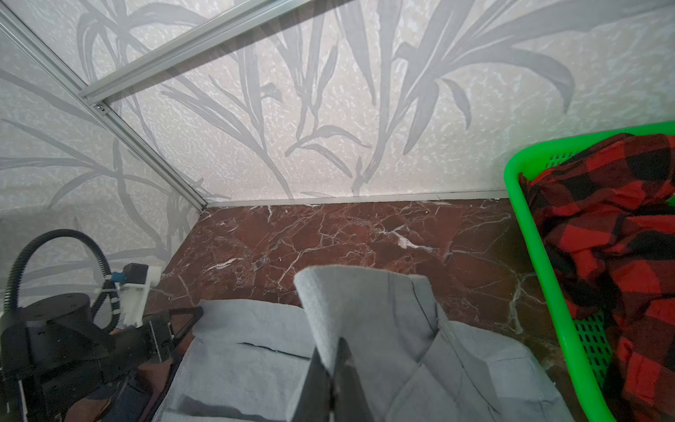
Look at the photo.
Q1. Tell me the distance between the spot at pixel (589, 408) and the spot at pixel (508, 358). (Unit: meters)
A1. 0.101

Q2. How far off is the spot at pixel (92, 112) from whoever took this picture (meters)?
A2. 0.613

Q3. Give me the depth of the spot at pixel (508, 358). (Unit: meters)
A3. 0.299

